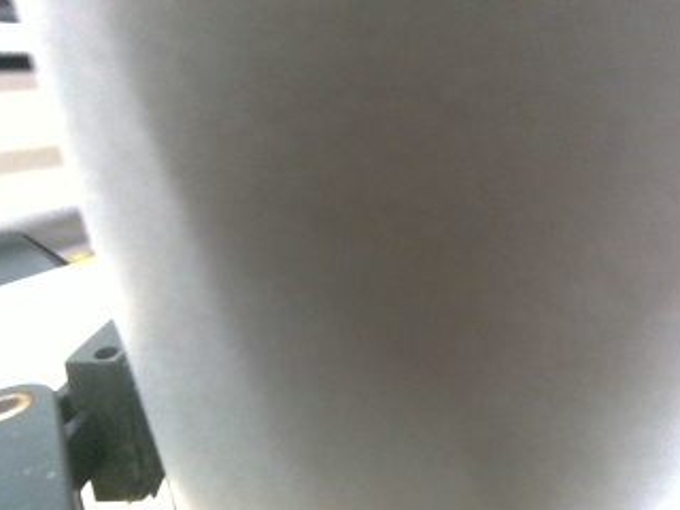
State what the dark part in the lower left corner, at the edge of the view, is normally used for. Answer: It looks like part of the robot's gripper, which is normally used for grasping and holding objects.
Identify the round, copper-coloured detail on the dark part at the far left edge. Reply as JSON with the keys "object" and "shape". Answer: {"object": "metallic ring around a hole, possibly a screw hole or insert", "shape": "round"}
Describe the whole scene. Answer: A blurry, smooth grey surface very close to the camera fills most of the view. Dark mechanical parts, probably from the gripper, show at the lower left, and a bright, out-of-focus background is visible along the left side.
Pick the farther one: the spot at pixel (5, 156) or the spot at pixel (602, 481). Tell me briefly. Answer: The spot at pixel (5, 156) is farther.
